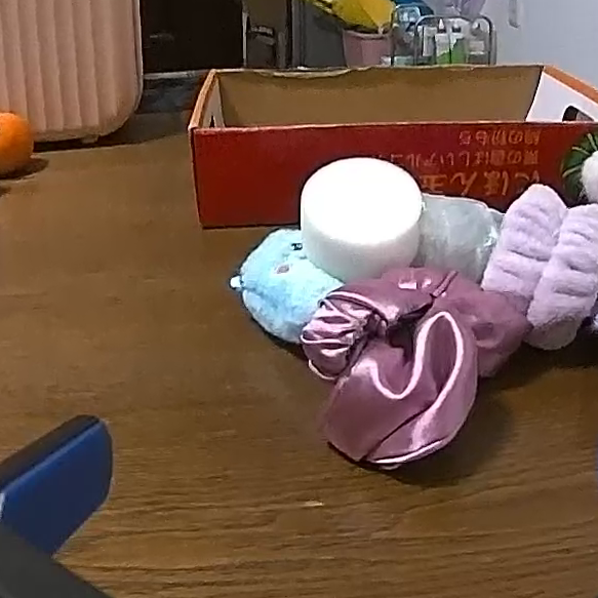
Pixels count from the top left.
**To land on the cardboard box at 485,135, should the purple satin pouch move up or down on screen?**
Up

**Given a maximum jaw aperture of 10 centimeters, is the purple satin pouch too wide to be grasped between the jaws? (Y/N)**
N

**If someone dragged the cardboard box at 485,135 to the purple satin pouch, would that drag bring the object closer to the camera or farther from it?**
Closer

